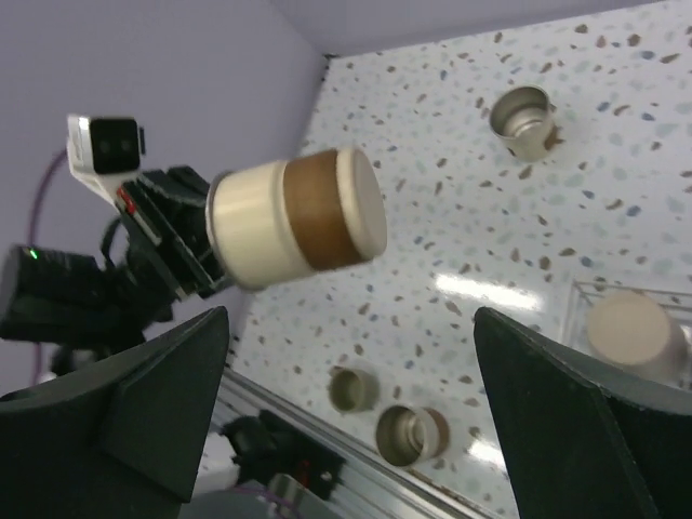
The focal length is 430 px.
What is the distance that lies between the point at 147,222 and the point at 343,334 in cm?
47.1

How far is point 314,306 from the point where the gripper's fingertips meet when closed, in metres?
0.638

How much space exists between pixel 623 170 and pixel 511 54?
0.893 ft

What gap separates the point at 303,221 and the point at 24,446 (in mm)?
170

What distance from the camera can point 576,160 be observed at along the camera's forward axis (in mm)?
576

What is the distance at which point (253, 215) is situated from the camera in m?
0.228

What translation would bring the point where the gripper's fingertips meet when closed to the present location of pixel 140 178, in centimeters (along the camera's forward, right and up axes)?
(15.5, -15.3, 8.1)

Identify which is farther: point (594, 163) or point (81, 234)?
point (81, 234)

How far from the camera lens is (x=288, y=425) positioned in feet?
2.381

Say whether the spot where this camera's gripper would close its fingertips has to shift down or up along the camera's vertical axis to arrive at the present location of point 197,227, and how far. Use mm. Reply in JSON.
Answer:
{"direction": "up", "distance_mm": 46}

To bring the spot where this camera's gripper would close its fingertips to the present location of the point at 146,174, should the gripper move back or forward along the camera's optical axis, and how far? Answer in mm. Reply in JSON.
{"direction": "forward", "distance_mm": 157}

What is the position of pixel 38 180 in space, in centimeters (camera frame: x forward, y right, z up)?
(61.2, -46.1, 12.5)

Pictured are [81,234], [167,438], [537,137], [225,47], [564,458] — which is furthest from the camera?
[225,47]

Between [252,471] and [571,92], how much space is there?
2.332 ft

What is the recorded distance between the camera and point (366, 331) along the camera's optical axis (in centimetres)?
70.3

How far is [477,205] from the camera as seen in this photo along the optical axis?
64.4cm

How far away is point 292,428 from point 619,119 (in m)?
0.673

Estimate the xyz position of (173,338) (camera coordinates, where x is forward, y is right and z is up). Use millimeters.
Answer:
(112, -48, -19)

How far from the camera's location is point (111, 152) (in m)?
0.308

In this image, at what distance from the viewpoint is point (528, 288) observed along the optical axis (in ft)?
1.872

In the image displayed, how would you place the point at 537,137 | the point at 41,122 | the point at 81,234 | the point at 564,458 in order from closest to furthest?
the point at 564,458, the point at 537,137, the point at 41,122, the point at 81,234

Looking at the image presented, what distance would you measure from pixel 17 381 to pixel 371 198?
2.247 ft

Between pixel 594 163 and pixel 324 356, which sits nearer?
pixel 594 163

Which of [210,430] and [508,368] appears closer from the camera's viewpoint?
[508,368]

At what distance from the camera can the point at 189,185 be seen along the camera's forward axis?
0.326 metres

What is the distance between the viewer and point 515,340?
110mm

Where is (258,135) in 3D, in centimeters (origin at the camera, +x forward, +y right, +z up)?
(88.8, -20.0, 27.3)
